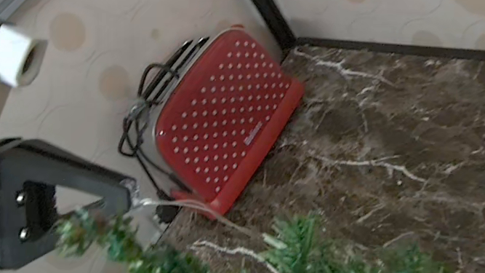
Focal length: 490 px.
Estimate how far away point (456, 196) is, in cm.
61.1
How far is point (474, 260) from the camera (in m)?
0.55
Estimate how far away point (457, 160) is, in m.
0.64
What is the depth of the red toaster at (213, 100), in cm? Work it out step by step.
Real size ~ 29.8 cm
Edges: (155, 187), (255, 40)
Size in the image = sqrt((255 - 155)**2 + (187 - 40)**2) = 178 px
Depth = focal length * real size / size in the image = 490 * 29.8 / 178 = 82.0 cm
